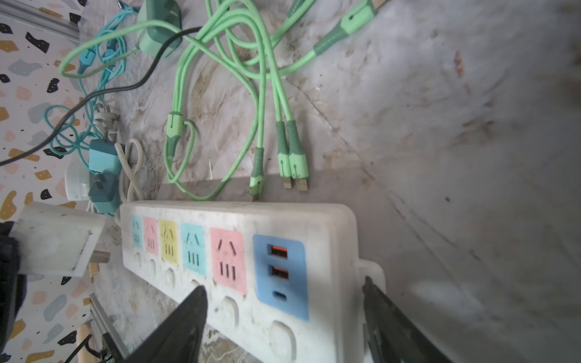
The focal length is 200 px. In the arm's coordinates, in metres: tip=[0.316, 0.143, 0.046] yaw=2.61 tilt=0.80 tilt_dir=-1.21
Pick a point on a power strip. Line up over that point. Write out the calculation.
Power strip: pixel (279, 269)
Spot straight below the gripper: (287, 296)
Offset right in the picture ≈ -0.003 m
Offset up in the picture ≈ 0.012 m
Picture right, in the arm's axes = (cos(yaw), sin(yaw)) = (cos(2.61), sin(2.61)) = (-0.862, 0.507)
Picture up, in the arm's axes = (-sin(yaw), cos(yaw)) = (-0.507, -0.862)
Move = offset right * picture right + offset up * picture up = -0.003 * (-0.862, 0.507) + 0.012 * (-0.507, -0.862) = (-0.003, -0.012) m
Goal = tip + move = (0.316, 0.143) + (-0.003, -0.012) = (0.313, 0.131) m
Distance to move = sqrt((-0.003)^2 + (-0.012)^2) = 0.012 m
Lined up before moving (within 0.02 m)? 0.012 < 0.02, so yes
